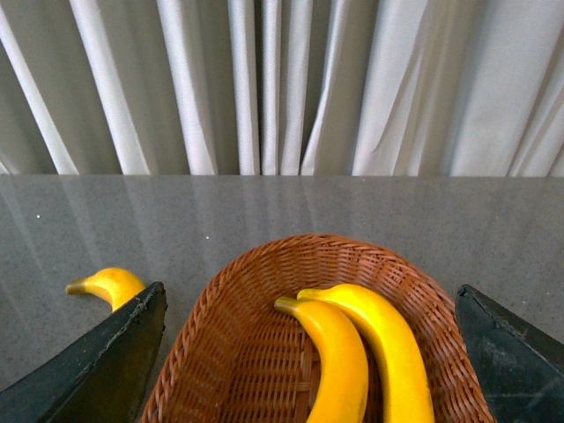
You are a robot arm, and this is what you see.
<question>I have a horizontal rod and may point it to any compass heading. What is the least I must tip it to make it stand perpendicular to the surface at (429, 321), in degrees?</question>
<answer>approximately 27°</answer>
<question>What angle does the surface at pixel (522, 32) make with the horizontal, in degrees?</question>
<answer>approximately 83°</answer>
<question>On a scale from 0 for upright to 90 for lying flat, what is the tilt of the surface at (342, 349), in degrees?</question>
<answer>approximately 89°</answer>
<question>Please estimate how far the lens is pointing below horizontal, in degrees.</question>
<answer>approximately 32°</answer>
